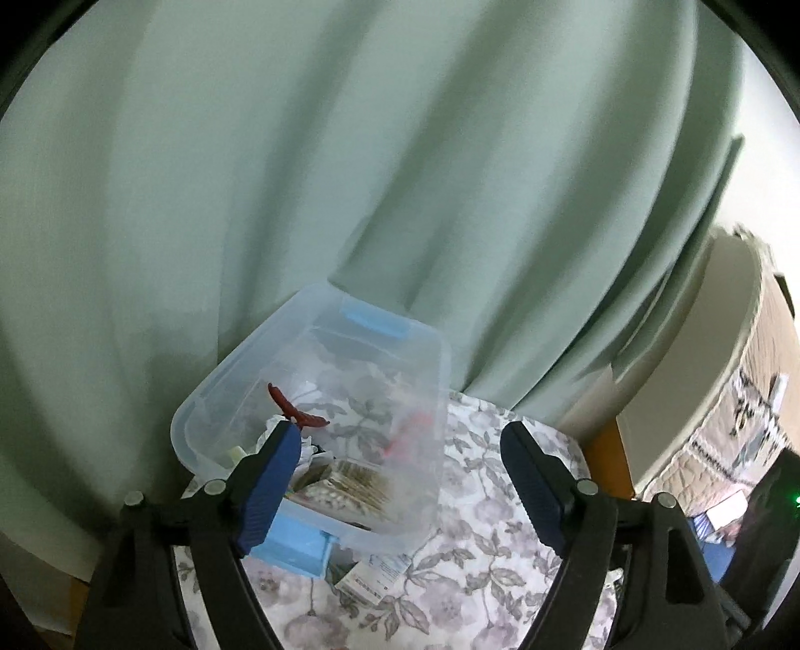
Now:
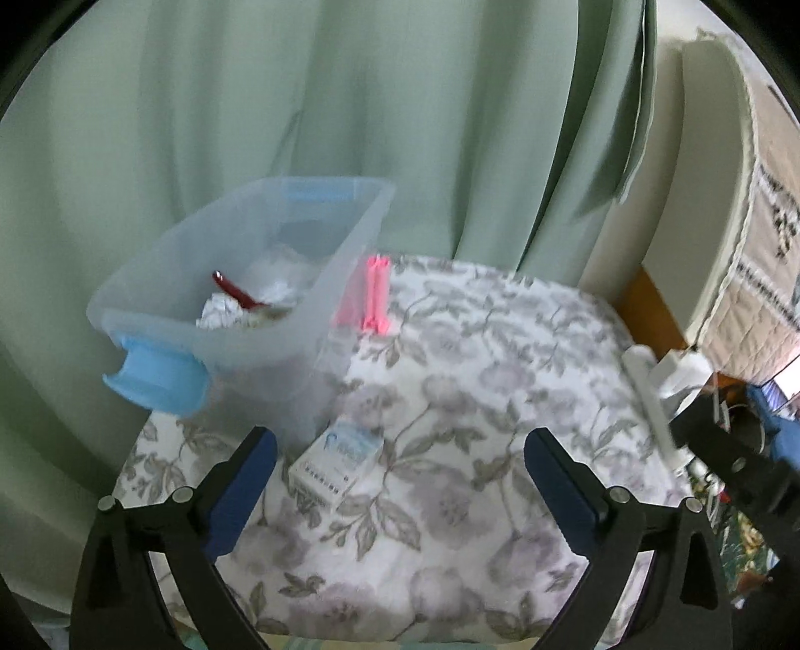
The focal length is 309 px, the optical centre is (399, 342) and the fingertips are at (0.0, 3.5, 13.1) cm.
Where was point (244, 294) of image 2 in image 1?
[290, 406]
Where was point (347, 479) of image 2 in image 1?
[386, 588]
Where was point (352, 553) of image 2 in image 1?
[382, 636]
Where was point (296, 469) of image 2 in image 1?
[347, 580]
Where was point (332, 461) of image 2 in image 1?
[375, 575]
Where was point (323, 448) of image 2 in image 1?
[368, 565]
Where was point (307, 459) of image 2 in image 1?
[355, 573]
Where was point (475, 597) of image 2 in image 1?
out of view
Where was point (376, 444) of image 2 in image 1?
[406, 564]
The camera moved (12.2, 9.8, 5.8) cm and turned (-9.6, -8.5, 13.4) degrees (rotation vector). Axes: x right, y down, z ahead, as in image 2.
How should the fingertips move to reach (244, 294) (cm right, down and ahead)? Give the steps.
Match in image 1: (290, 406)
Lens distortion: too large to triangulate
Depth ≈ 31.0 cm
Right of the camera ≈ -17.3 cm
Down from the camera ≈ -5.4 cm
Offset = (right, down, depth) − fingertips = (-17.3, -5.4, 31.0) − (0.0, 3.5, 13.1) = (-17.3, -8.9, 17.9) cm
Between the fingers? no
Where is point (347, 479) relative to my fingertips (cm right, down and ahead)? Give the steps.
Match in image 1: (386, 588)
Lens distortion: too large to triangulate
Depth ≈ 22.8 cm
Right of the camera ≈ -4.2 cm
Down from the camera ≈ 10.9 cm
Offset = (right, down, depth) − fingertips = (-4.2, 10.9, 22.8) − (0.0, 3.5, 13.1) = (-4.2, 7.4, 9.7) cm
Between the fingers? no
